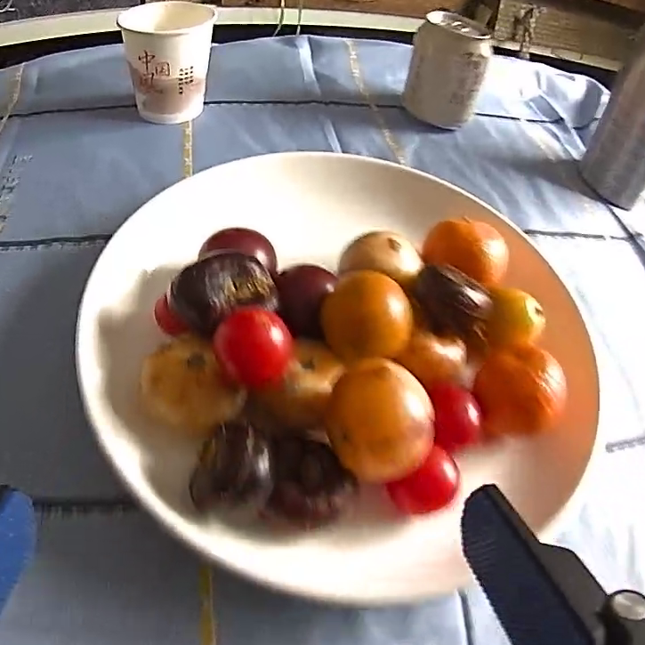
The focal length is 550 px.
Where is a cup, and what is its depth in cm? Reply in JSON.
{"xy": [163, 35], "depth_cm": 33.2}
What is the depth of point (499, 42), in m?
1.101
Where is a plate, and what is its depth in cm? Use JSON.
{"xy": [310, 204], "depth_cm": 31.9}
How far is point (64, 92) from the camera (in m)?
0.424
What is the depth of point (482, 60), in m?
0.363
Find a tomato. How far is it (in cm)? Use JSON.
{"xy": [252, 340], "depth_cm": 20.2}
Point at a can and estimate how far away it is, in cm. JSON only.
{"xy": [449, 67], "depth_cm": 37.1}
